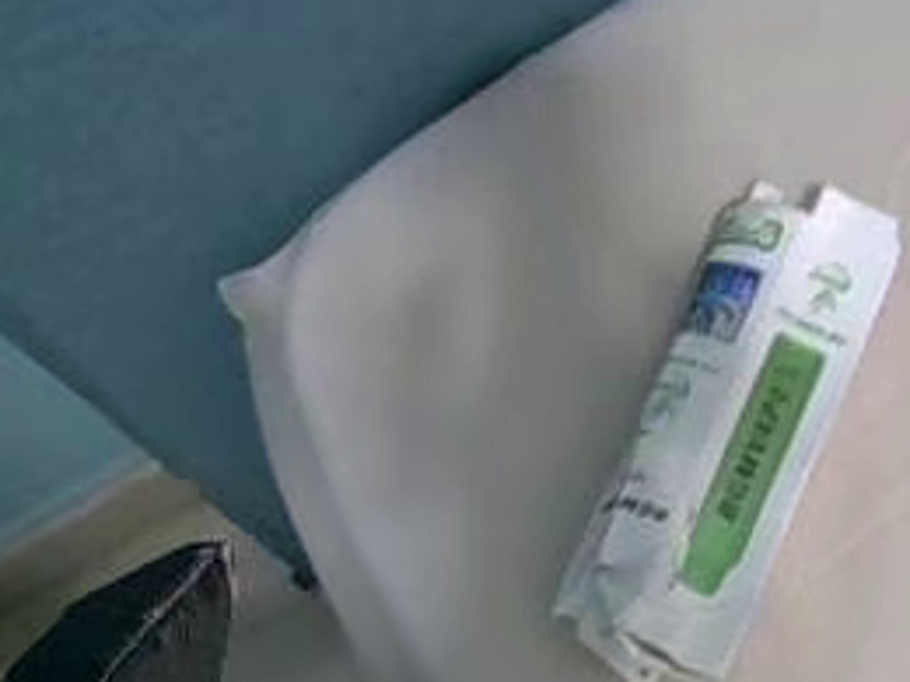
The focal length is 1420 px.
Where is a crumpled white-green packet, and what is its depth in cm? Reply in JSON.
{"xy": [726, 431], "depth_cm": 35.1}
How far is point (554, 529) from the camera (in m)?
0.36
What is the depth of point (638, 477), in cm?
34.5
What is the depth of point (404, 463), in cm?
38.2
